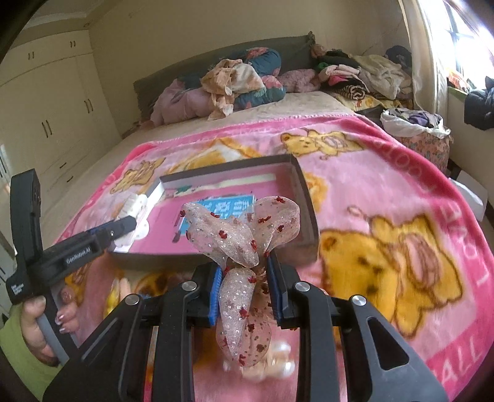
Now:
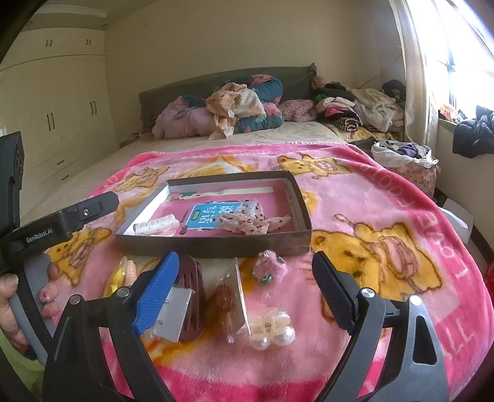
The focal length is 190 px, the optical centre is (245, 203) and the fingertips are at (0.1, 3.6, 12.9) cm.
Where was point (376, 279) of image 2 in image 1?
[393, 294]
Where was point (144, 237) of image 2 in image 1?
[137, 254]
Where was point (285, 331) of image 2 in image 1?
[284, 365]
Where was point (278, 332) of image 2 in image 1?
[275, 366]
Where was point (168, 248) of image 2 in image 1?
[159, 263]
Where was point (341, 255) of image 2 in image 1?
[355, 263]
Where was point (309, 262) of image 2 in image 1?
[318, 274]
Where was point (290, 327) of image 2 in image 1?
[289, 359]
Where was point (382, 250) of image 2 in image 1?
[401, 254]
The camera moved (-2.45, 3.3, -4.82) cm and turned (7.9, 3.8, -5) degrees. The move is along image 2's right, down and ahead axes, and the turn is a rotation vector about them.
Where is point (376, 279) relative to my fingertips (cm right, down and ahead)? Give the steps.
Same point in image 1: (393, 294)
Lens distortion: too large to triangulate
Depth by eye ≈ 17.2 cm
Right of the camera ≈ 15.5 cm
Down from the camera ≈ 9.1 cm
Offset = (right, down, depth) - fingertips = (15.5, 9.1, 17.2) - (0.1, 3.6, 12.9) = (15.4, 5.5, 4.3) cm
Would the fingertips close on that exact spot? no
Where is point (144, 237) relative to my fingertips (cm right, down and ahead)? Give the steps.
Same point in image 1: (137, 254)
Lens distortion: too large to triangulate
Depth by eye ≈ 24.3 cm
Right of the camera ≈ -14.6 cm
Down from the camera ≈ 4.9 cm
Offset = (right, down, depth) - fingertips = (-14.6, 4.9, 24.3) - (0.1, 3.6, 12.9) = (-14.7, 1.3, 11.4) cm
Would the fingertips close on that exact spot? no
